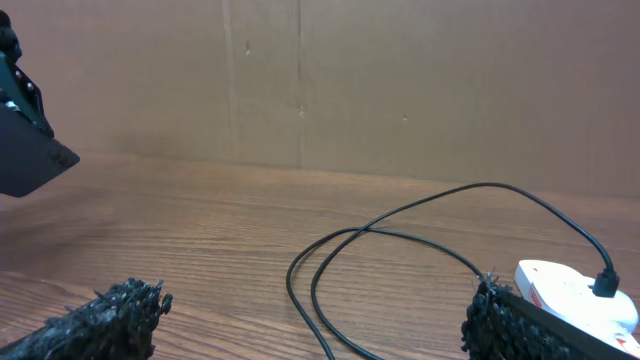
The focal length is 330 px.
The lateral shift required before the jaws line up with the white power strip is 8.4 inches to the right.
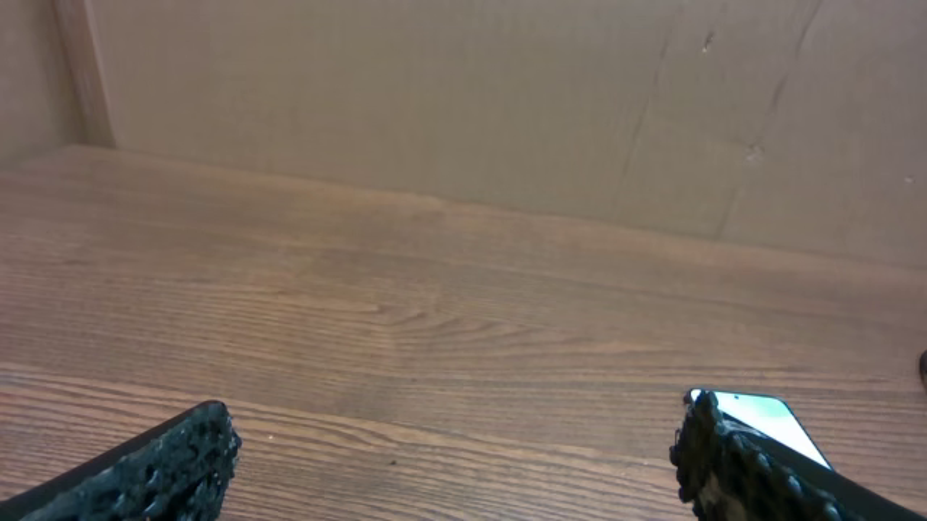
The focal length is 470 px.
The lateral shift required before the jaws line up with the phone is 8.5 inches to the right.
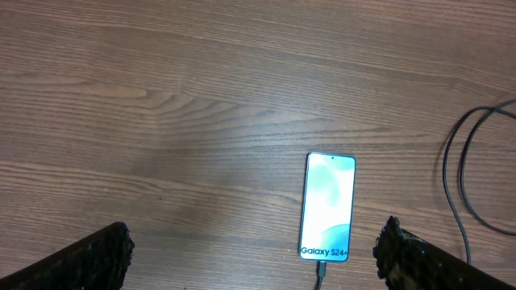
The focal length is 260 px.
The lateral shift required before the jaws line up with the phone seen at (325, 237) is 3.9 inches to the right.
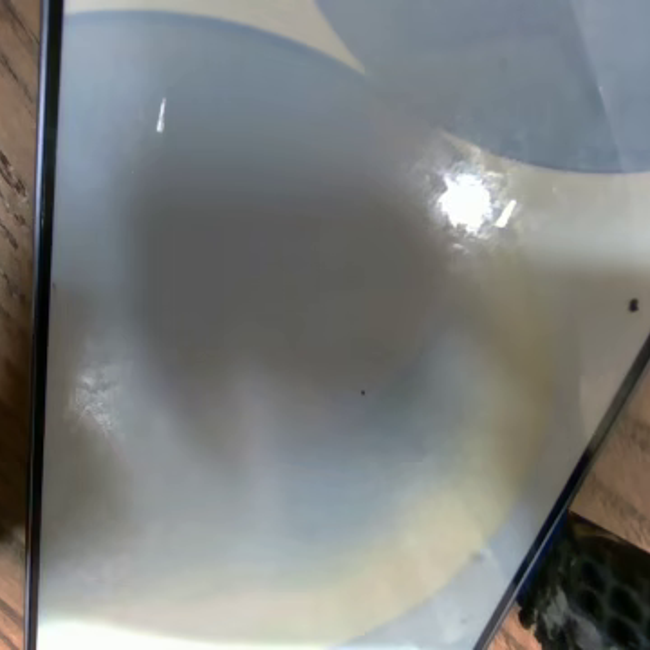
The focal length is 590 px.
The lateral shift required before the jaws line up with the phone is 0.7 inches to the right.
